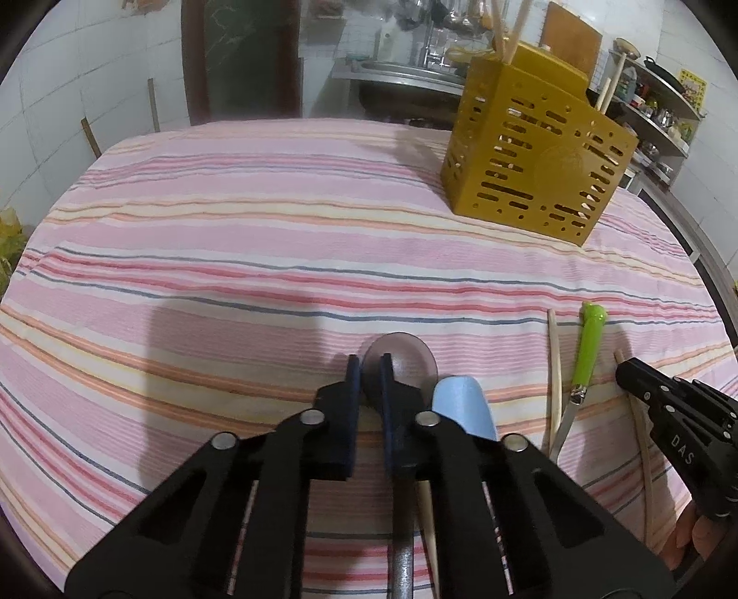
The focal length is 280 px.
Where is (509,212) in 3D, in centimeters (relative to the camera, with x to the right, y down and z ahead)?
(11.8, -6.8, 21.3)

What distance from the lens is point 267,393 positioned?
4.56 inches

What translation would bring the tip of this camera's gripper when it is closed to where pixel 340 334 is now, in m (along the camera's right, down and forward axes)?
(-0.014, -0.015, 0.009)

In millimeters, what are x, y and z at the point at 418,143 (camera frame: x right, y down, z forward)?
(57, -172, 293)

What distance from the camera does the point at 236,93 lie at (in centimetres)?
110.0

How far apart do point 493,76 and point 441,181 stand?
0.12 m

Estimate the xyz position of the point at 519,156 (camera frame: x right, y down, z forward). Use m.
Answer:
(0.112, -0.102, 0.173)

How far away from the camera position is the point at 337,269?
16.4 cm

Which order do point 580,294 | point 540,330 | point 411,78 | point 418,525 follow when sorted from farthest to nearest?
point 411,78 > point 580,294 > point 540,330 > point 418,525

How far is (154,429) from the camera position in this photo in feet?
0.30

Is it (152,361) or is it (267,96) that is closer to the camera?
(152,361)

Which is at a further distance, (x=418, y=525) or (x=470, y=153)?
(x=470, y=153)

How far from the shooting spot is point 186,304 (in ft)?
0.44

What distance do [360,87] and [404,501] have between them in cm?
103.3

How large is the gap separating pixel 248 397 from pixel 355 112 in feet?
3.53

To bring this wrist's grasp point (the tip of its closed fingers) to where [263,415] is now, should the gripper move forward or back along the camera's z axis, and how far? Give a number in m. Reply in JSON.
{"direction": "back", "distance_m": 0.021}

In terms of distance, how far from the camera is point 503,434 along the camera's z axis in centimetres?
11.4

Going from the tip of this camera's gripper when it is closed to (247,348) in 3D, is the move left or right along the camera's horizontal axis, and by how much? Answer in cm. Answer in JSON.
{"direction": "left", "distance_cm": 5.8}

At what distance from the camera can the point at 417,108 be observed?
84.0cm

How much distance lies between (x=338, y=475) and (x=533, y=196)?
0.23 meters

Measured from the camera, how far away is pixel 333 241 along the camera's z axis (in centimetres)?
17.7

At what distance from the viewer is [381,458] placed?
105 mm

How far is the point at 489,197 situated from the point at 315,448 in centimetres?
21.3

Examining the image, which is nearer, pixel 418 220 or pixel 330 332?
pixel 330 332

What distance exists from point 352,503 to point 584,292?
8.46 inches

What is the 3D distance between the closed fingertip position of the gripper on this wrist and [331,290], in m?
0.05

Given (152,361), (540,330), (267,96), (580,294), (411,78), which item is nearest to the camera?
(152,361)
